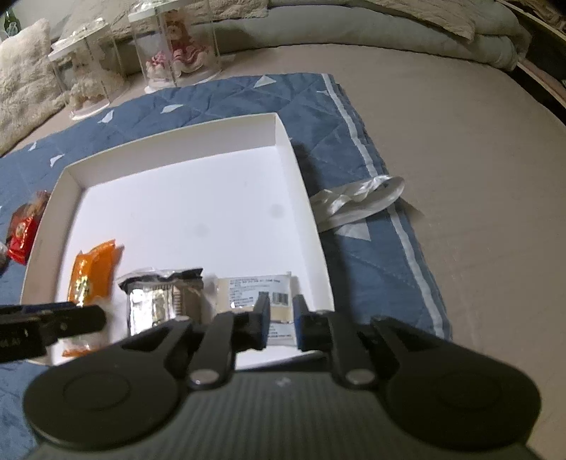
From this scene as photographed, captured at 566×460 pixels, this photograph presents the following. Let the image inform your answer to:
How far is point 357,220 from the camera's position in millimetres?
266

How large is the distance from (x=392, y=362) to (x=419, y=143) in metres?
0.401

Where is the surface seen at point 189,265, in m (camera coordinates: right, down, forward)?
(-0.093, 0.025, 0.248)

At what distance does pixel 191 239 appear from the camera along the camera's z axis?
10.37 inches

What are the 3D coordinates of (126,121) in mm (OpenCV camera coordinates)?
(-291, -221, 390)

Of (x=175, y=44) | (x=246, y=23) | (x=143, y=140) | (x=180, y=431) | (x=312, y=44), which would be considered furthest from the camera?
(x=312, y=44)

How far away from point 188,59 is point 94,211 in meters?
0.398

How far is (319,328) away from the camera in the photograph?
3.49 inches

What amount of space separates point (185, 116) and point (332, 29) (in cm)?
56.3

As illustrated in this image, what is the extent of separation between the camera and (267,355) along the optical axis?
0.199 m

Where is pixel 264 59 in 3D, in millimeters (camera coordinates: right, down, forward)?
(-49, -464, 560)

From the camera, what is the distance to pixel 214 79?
0.506 metres

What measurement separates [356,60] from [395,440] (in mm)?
743

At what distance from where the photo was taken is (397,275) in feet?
0.773

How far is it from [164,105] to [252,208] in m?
0.302

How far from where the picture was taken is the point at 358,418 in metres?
0.042

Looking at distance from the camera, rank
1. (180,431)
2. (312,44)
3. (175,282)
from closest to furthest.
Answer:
(180,431), (175,282), (312,44)

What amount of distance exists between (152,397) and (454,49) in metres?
1.114

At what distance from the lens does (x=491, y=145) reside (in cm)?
37.5

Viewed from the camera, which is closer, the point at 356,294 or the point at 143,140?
the point at 356,294

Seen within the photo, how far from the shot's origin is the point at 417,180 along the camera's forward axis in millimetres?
319

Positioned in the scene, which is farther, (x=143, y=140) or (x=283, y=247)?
(x=143, y=140)
